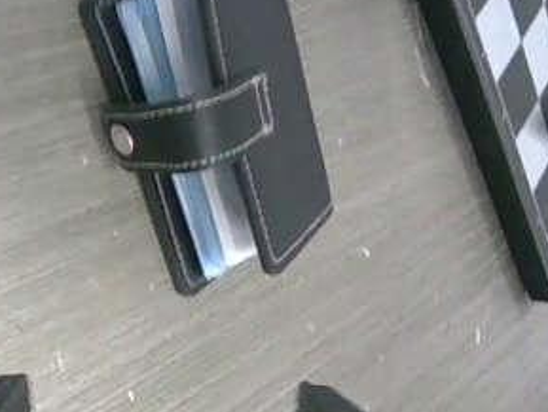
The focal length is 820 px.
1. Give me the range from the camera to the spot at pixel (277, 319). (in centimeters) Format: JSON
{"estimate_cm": 32.4}
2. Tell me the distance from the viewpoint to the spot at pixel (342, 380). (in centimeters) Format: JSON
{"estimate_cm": 35.8}
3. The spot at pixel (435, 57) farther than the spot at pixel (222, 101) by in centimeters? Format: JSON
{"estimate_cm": 18.0}
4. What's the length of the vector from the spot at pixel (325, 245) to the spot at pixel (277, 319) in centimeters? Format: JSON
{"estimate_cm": 4.2}
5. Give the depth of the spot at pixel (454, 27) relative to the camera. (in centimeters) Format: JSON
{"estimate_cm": 40.4}
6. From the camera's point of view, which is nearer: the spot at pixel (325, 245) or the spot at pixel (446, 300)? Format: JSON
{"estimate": "spot at pixel (325, 245)"}
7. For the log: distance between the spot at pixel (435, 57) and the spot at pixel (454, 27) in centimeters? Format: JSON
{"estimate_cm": 2.0}
